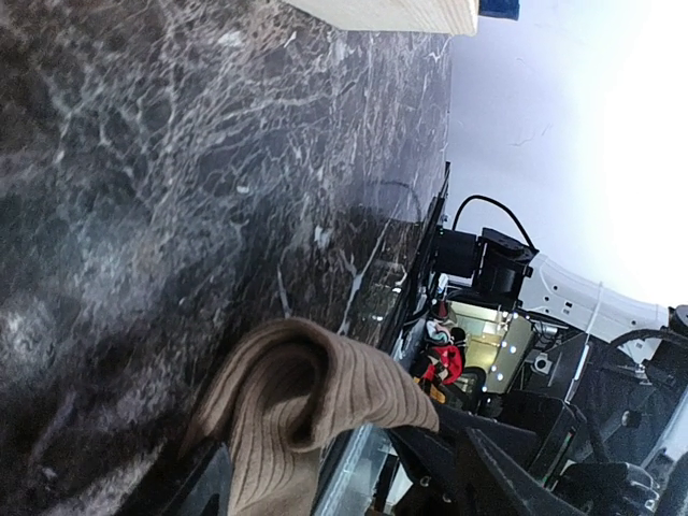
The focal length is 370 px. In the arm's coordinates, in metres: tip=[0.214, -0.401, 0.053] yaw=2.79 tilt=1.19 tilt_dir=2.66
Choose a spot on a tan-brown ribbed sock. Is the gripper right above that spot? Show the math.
Tan-brown ribbed sock: at (297, 384)
Going straight down, the gripper lands at: (246, 416)
Error right in the picture ≈ 0.018 m
Error up in the picture ≈ -0.001 m
Picture right, in the arm's axes = (cos(yaw), sin(yaw)) = (cos(2.79), sin(2.79)) = (-0.939, 0.344)
Picture up, in the arm's axes = (-sin(yaw), cos(yaw)) = (-0.344, -0.939)
Move = error right × picture right + error up × picture up = 0.018 × (-0.939, 0.344) + (-0.001) × (-0.344, -0.939) = (-0.017, 0.007) m
New position = tip + move = (0.214, -0.401) + (-0.017, 0.007) = (0.197, -0.394) m
Length of the move = √((-0.017)² + 0.007²) = 0.018 m
Lined up (within 0.02 m)? 0.018 < 0.02, so yes
